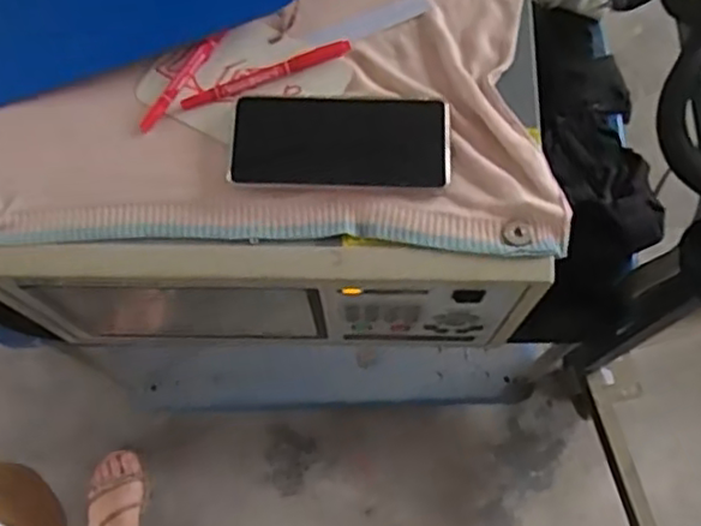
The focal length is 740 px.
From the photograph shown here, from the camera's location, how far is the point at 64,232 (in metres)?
0.531

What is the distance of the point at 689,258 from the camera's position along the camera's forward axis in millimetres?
603

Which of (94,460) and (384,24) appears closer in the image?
(384,24)

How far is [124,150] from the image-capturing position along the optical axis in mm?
545

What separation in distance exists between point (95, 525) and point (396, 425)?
529 mm

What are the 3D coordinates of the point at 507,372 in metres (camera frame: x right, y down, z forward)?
(0.260, 0.182, 1.222)

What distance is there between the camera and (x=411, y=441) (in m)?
1.302

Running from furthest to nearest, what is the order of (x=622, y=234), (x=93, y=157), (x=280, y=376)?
(x=280, y=376) → (x=622, y=234) → (x=93, y=157)

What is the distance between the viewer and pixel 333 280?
53.4 centimetres

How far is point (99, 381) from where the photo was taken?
1276 mm

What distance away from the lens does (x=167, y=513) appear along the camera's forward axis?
1261 millimetres

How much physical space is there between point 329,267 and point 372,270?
0.102 ft

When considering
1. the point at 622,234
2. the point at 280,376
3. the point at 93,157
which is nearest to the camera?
the point at 93,157

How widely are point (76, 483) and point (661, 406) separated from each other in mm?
1027

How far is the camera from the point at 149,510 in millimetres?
1256

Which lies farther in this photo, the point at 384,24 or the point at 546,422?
the point at 546,422

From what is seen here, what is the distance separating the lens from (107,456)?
124.7cm

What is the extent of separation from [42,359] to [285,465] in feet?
1.517

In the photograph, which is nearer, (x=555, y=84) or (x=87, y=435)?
(x=555, y=84)

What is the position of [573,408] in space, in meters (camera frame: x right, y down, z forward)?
(0.395, 0.259, 1.308)

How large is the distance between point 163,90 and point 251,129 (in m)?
0.072

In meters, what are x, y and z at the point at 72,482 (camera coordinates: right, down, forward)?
(-0.474, 0.374, 1.258)

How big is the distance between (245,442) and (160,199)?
839mm
